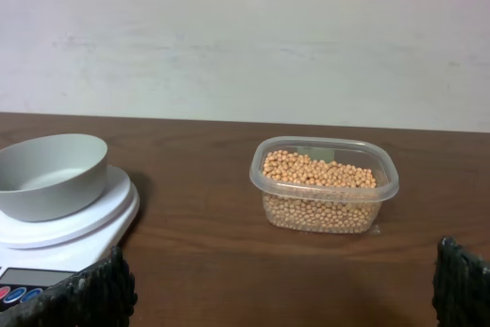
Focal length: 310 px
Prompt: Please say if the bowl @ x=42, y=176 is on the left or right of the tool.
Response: Going by the photo, left.

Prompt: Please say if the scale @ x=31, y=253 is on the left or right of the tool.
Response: Going by the photo, left.

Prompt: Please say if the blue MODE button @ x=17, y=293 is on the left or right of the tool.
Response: Going by the photo, left.

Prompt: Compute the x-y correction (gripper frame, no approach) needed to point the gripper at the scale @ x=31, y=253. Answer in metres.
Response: To line the gripper up with the scale @ x=31, y=253 in its own frame, it should move 0.233 m to the left and 0.123 m down.

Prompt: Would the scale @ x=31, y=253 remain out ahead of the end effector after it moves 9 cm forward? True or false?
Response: True

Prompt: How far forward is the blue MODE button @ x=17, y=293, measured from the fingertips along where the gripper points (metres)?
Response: 0.117 m or so.

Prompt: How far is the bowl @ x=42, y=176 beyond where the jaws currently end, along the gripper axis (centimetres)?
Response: Approx. 25.0 cm.

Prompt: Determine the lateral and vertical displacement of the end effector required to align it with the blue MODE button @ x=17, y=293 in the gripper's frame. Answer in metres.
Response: You'd move 0.220 m to the left and 0.132 m down.

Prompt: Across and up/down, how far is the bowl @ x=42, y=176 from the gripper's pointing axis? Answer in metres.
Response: The in-plane displacement from the gripper axis to the bowl @ x=42, y=176 amounts to 0.278 m to the left and 0.087 m down.

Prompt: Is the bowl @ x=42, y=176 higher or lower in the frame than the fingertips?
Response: The bowl @ x=42, y=176 is higher in the frame.

